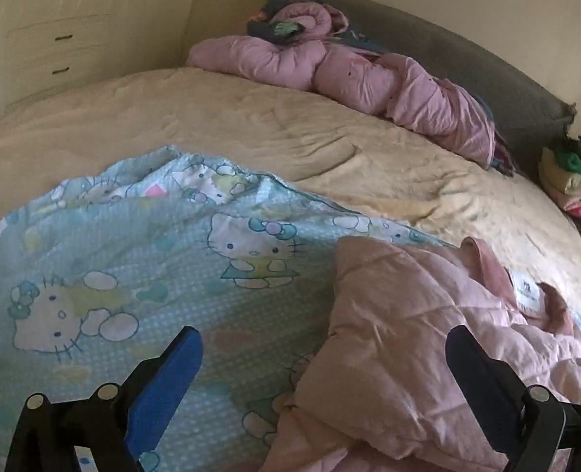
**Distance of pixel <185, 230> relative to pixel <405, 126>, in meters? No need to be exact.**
Roughly 1.04 meters.

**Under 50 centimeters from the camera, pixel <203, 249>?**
yes

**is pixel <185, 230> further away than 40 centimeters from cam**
no

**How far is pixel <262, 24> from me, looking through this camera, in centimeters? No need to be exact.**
Depth: 112 centimeters.

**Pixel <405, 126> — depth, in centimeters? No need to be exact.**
Around 107 centimeters.

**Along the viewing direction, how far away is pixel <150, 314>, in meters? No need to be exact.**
0.22 meters, roughly.

